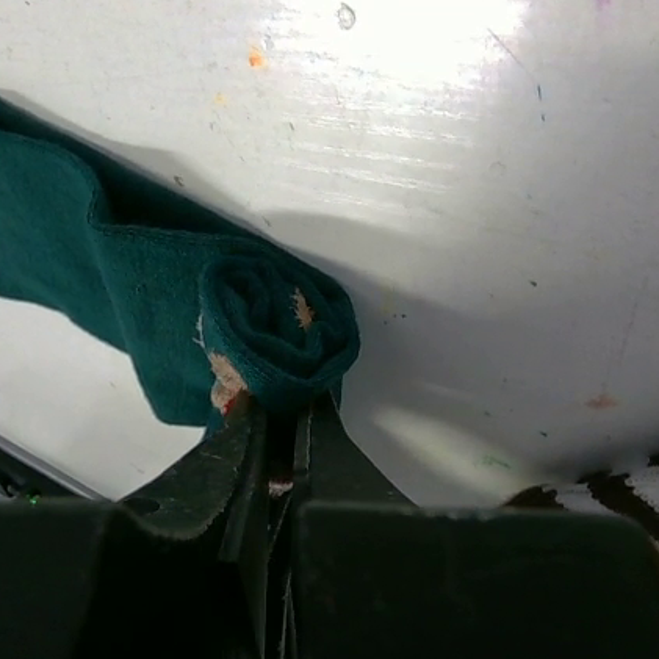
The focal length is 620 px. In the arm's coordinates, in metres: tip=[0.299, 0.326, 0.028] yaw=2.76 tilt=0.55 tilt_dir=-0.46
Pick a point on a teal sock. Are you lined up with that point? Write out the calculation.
Teal sock: pixel (216, 315)
Spot straight below the gripper: (323, 346)
Offset right in the picture ≈ -0.014 m
Offset up in the picture ≈ 0.026 m
Picture right, in the arm's axes = (cos(yaw), sin(yaw)) = (cos(2.76), sin(2.76)) = (-0.928, 0.372)
Picture up, in the arm's axes = (-sin(yaw), cos(yaw)) = (-0.372, -0.928)
Move = offset right × picture right + offset up × picture up = -0.014 × (-0.928, 0.372) + 0.026 × (-0.372, -0.928) = (0.003, -0.029) m
New position = tip + move = (0.299, 0.326) + (0.003, -0.029) = (0.302, 0.297) m
Length of the move = √(0.003² + (-0.029)²) = 0.029 m
Lined up (within 0.02 m)? 0.029 ≥ 0.02, so no
